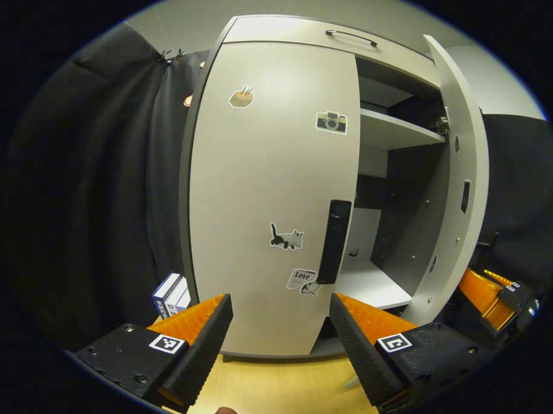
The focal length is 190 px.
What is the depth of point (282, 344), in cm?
34.2
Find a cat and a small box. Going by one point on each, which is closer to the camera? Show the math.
Cat: pixel (287, 240), depth: about 27.8 cm
Small box: pixel (166, 287), depth: about 41.1 cm
Compare the depths: 27.8 < 41.1
Closer to the camera: cat
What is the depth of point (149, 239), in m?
0.622
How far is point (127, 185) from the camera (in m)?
0.518
